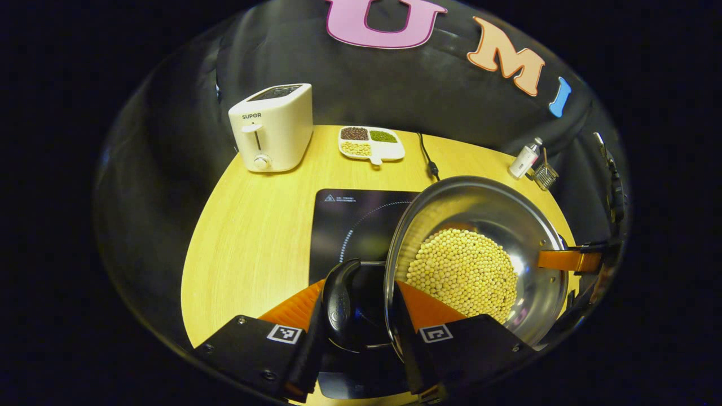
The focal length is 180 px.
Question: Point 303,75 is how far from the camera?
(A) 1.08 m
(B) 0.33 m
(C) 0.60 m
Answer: B

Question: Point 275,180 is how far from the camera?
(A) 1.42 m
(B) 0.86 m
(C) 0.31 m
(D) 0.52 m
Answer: C

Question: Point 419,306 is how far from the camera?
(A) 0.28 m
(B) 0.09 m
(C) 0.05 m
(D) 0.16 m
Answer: B

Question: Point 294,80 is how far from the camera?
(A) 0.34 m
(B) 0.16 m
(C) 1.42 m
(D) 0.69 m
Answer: A

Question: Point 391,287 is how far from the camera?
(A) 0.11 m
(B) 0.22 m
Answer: A

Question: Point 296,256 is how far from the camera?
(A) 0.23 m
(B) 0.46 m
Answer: A

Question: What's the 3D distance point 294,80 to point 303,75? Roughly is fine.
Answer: 0.03 m.

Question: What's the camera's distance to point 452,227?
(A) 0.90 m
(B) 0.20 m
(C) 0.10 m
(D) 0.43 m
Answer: B

